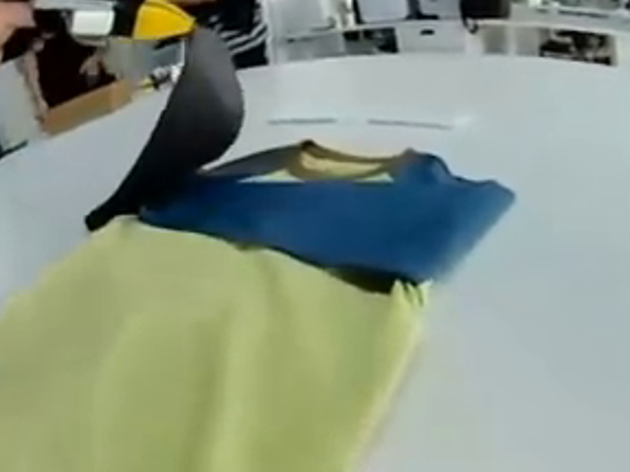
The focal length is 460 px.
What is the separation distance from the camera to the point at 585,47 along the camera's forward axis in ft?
12.848

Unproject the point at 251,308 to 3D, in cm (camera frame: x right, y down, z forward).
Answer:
(-3.7, 4.2, 26.4)

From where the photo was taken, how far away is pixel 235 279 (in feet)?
0.969

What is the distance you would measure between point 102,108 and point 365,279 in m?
1.406

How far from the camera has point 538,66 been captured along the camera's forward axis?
32.23 inches

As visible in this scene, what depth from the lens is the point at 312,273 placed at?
0.284 m

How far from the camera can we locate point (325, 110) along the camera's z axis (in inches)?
26.57

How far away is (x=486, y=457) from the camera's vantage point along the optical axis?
15.2 cm

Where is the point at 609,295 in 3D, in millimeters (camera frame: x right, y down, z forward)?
(162, 24, 218)

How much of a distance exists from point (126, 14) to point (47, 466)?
12.54 inches

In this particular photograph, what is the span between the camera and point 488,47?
2433mm

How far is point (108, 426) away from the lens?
0.198 meters

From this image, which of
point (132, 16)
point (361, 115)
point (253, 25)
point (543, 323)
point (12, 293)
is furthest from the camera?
point (253, 25)

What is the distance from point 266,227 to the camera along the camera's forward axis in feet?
1.134

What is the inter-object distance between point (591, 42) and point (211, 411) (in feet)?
16.853

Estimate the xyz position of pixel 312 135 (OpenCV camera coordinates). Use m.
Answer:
(-0.001, -0.127, 0.575)

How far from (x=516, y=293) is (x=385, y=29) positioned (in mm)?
2509

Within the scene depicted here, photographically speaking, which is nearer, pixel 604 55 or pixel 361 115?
pixel 361 115

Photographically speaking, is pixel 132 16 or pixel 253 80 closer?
pixel 132 16

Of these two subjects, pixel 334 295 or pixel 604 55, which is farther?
pixel 604 55

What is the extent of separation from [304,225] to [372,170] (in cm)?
11.1

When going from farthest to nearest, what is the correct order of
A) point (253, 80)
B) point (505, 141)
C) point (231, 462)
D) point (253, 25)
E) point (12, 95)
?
point (12, 95) > point (253, 25) > point (253, 80) > point (505, 141) > point (231, 462)

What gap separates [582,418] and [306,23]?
9.492 feet
